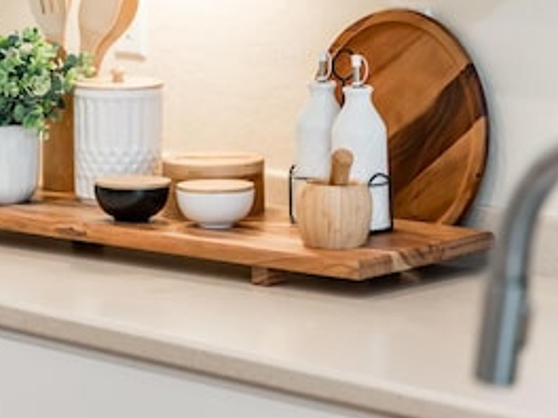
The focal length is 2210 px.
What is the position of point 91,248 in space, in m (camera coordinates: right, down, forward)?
(-0.25, 0.05, 2.94)

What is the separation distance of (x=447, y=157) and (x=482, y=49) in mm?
145

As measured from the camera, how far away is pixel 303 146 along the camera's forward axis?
2814mm

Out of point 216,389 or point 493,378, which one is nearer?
point 493,378

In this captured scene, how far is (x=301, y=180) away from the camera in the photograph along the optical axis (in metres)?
2.83

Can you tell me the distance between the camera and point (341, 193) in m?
2.64

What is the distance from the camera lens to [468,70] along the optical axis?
9.22 feet

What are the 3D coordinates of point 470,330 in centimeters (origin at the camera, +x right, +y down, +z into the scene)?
(22, 14, 250)

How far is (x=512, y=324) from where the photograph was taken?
1.31 metres

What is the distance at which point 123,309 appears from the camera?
257 cm

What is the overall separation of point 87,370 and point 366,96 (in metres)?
0.50

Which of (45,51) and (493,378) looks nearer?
(493,378)

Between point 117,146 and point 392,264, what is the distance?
514 millimetres

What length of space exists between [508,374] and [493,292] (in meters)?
0.05

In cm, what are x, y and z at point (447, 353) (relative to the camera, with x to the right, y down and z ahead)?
(18, 15, 237)

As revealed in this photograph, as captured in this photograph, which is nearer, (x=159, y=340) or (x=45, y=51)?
(x=159, y=340)

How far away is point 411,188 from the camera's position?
113 inches

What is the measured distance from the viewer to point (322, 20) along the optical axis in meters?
3.00

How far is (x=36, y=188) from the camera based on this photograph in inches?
121

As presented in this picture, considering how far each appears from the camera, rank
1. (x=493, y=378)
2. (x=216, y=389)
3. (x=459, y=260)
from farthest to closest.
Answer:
1. (x=459, y=260)
2. (x=216, y=389)
3. (x=493, y=378)

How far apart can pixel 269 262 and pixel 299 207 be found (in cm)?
8

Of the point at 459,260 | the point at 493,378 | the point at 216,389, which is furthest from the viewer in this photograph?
the point at 459,260

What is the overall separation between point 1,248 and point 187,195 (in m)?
0.30
